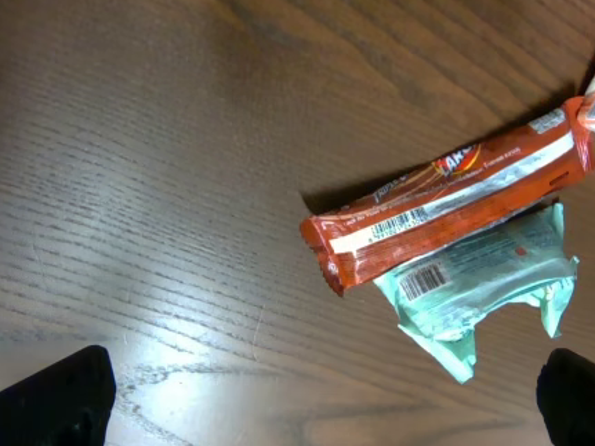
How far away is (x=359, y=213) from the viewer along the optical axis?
23.6 cm

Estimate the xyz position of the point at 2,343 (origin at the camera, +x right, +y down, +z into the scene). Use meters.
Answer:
(-0.157, 0.064, 0.248)

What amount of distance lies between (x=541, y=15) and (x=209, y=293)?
24.0 cm

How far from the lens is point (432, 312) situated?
238mm

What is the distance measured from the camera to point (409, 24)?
225 millimetres

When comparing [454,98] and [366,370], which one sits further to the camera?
[366,370]

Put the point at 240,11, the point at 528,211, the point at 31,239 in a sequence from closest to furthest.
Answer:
the point at 240,11, the point at 31,239, the point at 528,211

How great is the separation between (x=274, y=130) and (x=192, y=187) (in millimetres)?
51

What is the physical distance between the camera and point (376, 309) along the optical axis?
280mm

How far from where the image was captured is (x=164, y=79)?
21.6 centimetres

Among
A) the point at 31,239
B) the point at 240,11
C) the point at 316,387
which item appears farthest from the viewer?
the point at 316,387

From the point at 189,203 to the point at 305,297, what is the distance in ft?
0.287

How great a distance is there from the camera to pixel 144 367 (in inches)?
10.50

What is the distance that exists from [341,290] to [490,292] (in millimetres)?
80

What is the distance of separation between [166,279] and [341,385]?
134 mm

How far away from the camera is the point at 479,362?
309 millimetres

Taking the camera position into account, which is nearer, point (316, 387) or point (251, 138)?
point (251, 138)

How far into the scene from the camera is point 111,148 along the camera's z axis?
0.732 feet

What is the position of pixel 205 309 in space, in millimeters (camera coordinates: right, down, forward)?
(-52, 50, 260)

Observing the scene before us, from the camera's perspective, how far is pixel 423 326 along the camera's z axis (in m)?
0.240

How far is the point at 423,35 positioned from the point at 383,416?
0.810 ft

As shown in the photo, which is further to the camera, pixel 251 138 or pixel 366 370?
pixel 366 370

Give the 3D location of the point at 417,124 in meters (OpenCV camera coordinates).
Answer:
(0.066, -0.054, 0.243)
